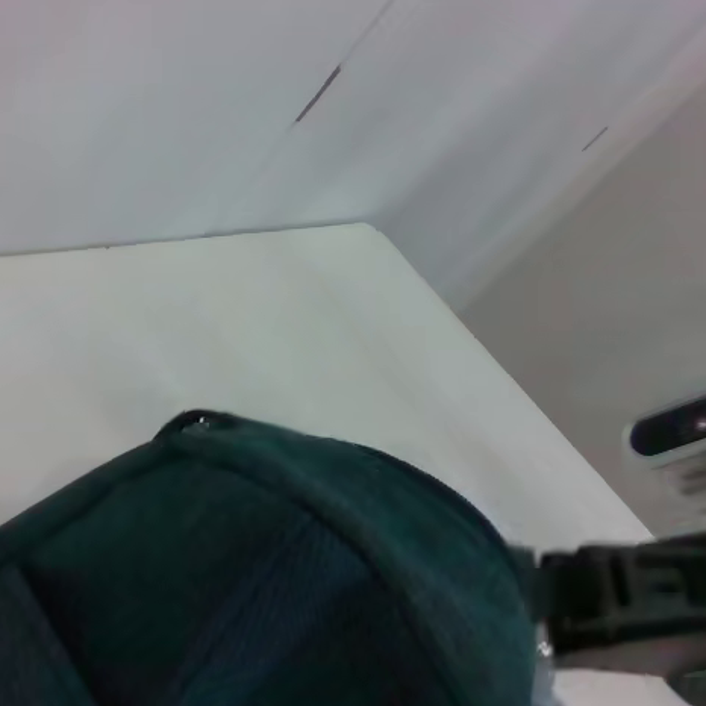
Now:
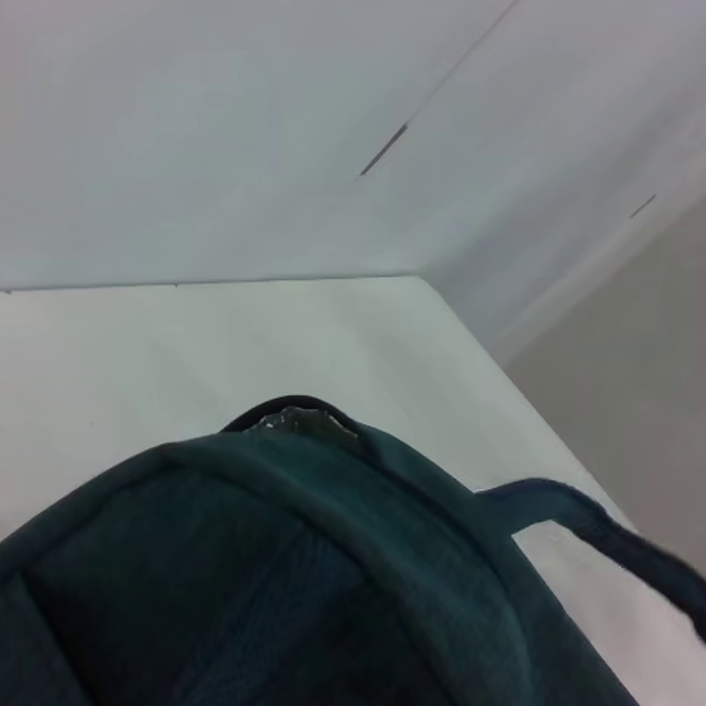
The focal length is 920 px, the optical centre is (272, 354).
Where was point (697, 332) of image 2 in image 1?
[651, 263]
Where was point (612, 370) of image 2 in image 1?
[569, 305]
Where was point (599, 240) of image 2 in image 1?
[550, 175]
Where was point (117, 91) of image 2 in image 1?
[16, 47]
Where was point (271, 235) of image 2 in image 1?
[205, 190]
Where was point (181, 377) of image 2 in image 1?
[115, 344]
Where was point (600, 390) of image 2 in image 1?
[557, 325]
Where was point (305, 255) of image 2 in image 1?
[244, 208]
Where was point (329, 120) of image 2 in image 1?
[255, 67]
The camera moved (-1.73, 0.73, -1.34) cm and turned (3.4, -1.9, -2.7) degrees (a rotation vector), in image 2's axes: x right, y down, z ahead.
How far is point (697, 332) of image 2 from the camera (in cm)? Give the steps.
Same point in image 1: (651, 263)
Lens distortion: small
With the camera's turn undone = (651, 263) rotated by (-3.4, 1.9, 2.7) degrees = (688, 336)
Disparity in x = 688 − 697 = -9 px, too small to triangulate
Estimated depth ≈ 137.7 cm
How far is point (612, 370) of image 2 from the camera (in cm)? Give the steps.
Same point in image 1: (569, 305)
Lens distortion: small
With the camera's turn undone = (569, 305) rotated by (-3.4, 1.9, 2.7) degrees = (603, 374)
Disparity in x = 603 − 612 = -9 px, too small to triangulate
Estimated depth ≈ 144.0 cm
